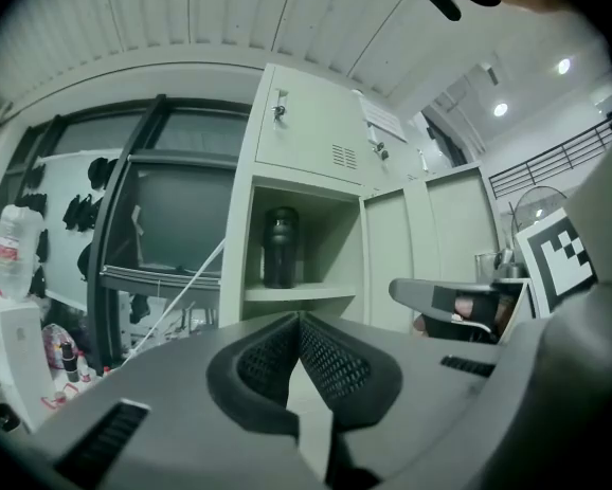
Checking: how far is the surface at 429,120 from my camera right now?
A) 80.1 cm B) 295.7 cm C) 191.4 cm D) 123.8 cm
B
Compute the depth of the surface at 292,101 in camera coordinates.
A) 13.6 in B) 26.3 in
A
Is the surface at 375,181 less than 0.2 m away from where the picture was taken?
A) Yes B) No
B
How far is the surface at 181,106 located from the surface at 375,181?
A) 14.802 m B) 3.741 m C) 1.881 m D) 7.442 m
C
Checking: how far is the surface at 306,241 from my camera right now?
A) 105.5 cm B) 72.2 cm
B
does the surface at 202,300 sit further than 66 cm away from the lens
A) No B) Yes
B
